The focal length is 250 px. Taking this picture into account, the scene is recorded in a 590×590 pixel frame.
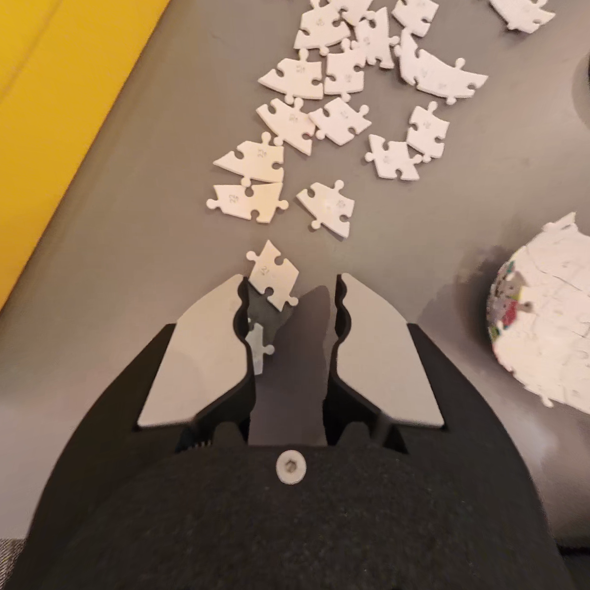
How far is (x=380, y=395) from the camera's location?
0.07m

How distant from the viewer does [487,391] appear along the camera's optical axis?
0.17 metres

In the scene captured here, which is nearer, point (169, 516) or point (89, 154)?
point (169, 516)

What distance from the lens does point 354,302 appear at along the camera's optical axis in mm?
102

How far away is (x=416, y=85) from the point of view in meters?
0.17

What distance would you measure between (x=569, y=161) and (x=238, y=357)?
283 mm

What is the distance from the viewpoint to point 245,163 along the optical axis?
0.15 meters

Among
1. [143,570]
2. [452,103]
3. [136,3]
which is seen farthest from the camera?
[452,103]

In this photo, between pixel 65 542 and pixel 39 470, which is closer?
pixel 65 542

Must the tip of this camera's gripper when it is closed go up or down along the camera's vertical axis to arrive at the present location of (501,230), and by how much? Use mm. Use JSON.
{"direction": "up", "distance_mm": 37}

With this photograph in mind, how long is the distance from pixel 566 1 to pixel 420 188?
20.3cm

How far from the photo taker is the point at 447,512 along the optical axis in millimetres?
43

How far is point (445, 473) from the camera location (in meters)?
0.05

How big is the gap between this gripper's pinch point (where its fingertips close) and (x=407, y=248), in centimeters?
8.4

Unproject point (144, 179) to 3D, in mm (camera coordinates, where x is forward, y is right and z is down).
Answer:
(141, -86, -66)

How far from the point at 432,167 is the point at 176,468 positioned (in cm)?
21.0

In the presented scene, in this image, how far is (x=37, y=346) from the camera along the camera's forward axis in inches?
5.13

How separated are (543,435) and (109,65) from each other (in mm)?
353

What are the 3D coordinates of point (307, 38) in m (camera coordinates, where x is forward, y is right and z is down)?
(0.156, 0.008, -0.162)

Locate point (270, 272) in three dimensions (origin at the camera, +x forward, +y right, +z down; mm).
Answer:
(150, -15, -14)

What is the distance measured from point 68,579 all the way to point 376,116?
226 millimetres

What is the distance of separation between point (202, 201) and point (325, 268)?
0.276 ft

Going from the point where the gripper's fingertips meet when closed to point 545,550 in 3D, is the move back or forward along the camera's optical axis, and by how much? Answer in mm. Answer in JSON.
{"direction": "back", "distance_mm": 101}

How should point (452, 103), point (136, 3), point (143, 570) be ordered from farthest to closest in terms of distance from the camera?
1. point (452, 103)
2. point (136, 3)
3. point (143, 570)

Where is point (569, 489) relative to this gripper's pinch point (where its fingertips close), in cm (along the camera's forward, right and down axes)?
(3.8, 20.2, 15.2)

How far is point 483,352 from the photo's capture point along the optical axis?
0.17 metres

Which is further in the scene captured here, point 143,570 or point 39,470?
point 39,470
